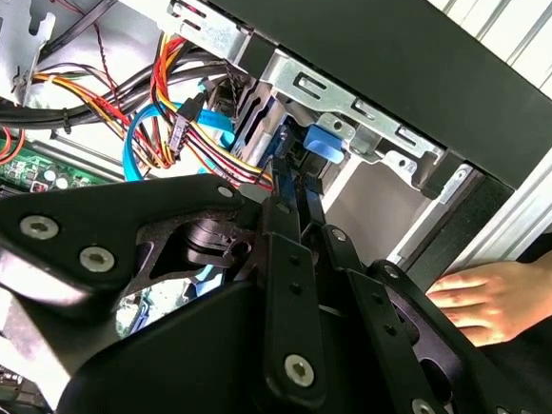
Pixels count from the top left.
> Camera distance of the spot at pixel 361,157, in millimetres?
Estimated at 165 mm.
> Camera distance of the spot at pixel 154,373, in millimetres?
Estimated at 60 mm.
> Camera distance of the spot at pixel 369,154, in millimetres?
Estimated at 168 mm.
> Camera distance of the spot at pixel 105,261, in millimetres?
Estimated at 69 mm.
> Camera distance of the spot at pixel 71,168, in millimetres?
Estimated at 287 mm.
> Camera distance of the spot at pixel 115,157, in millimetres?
Estimated at 296 mm.
